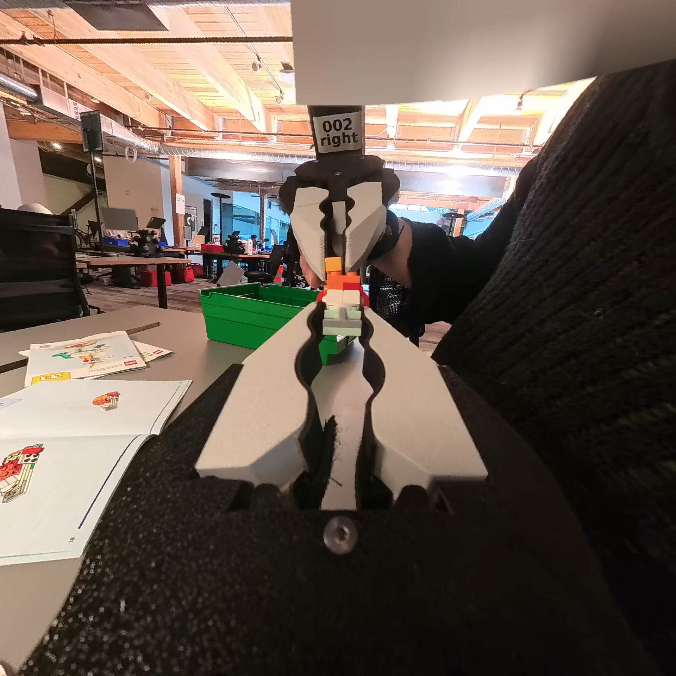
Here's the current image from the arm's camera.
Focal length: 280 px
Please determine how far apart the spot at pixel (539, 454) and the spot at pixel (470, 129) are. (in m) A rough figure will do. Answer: 5.92 m.
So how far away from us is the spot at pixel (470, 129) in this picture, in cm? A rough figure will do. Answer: 455 cm.
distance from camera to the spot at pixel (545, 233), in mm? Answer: 186 mm.
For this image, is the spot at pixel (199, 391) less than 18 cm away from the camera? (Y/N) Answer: N.
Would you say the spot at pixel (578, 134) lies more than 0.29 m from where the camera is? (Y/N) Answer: N.
